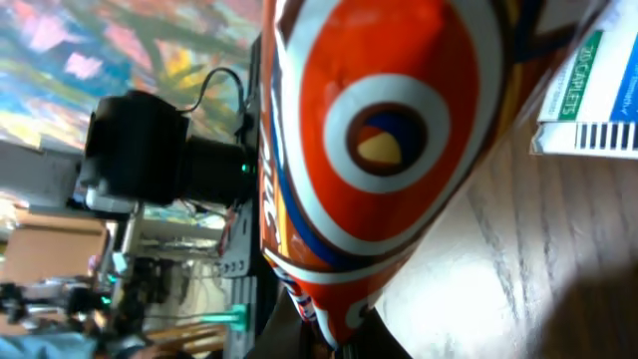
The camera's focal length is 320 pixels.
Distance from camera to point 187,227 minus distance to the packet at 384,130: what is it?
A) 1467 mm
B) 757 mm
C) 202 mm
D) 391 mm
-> A
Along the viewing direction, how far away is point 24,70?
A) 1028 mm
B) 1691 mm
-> A
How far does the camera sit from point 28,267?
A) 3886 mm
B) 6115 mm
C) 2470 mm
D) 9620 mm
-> C
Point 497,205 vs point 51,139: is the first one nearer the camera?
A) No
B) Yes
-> B
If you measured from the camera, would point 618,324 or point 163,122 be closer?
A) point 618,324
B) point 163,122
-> A
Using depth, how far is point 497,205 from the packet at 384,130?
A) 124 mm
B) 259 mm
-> A
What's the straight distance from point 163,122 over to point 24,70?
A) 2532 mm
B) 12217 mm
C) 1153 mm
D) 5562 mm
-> C
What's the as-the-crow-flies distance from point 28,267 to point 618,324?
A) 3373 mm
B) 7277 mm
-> A
